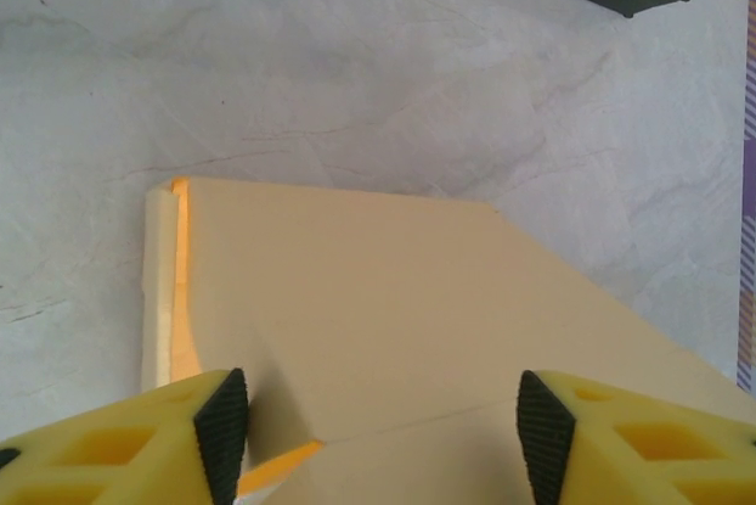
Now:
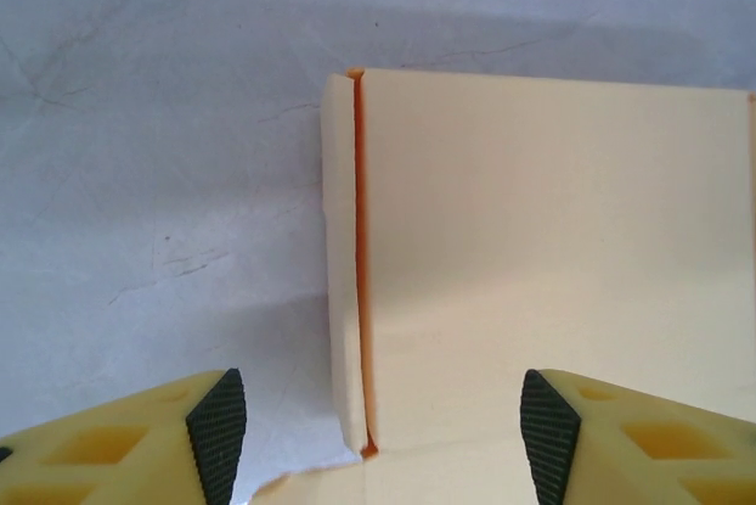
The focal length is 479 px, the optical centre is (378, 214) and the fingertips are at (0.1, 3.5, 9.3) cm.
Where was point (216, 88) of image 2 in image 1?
[64, 148]
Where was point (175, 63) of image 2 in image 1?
[21, 122]
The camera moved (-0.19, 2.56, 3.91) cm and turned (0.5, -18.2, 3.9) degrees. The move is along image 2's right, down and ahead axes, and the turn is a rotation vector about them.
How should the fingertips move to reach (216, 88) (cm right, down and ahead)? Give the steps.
In image 1: (64, 148)
Lens distortion: small
Without the rotation = (64, 148) rotated by (-0.5, 18.2, -3.9) degrees = (246, 175)
Disparity in y = 175 - 88 = 87 px
Pixels from centre = 175 - 214 = -39 px
Depth = (focal length × move down - pixels from centre × move ahead) / disparity = (479 × 2.56 - (-39) × 3.91) / 87 = (1226.24 - (-152.49)) / 87 = 1378.73 / 87 = 15.8 cm
Right of the camera = (x - centre x) × depth / focal length = (216 - 378) × 15.8 / 479 = -5.3 cm
Down from the camera = (y - centre y) × depth / focal length = (88 - 214) × 15.8 / 479 = -4.2 cm
From the fingertips = (right, down, depth) - fingertips = (-5.3, -4.2, 15.8) - (0.1, 3.5, 9.3) = (-5.4, -7.7, 6.5) cm
Between the fingers? no
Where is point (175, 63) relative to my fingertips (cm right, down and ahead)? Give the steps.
In image 1: (21, 122)
Lens distortion: small
Without the rotation = (21, 122) rotated by (-0.5, 18.2, -3.9) degrees = (214, 156)
Disparity in y = 156 - 63 = 93 px
Pixels from centre = 156 - 214 = -58 px
Depth = (focal length × move down - pixels from centre × move ahead) / disparity = (479 × 2.56 - (-58) × 3.91) / 93 = (1226.24 - (-226.78)) / 93 = 1453.02 / 93 = 15.6 cm
Right of the camera = (x - centre x) × depth / focal length = (175 - 378) × 15.6 / 479 = -6.6 cm
Down from the camera = (y - centre y) × depth / focal length = (63 - 214) × 15.6 / 479 = -4.9 cm
From the fingertips = (right, down, depth) - fingertips = (-6.6, -4.9, 15.6) - (0.1, 3.5, 9.3) = (-6.7, -8.4, 6.3) cm
Between the fingers? no
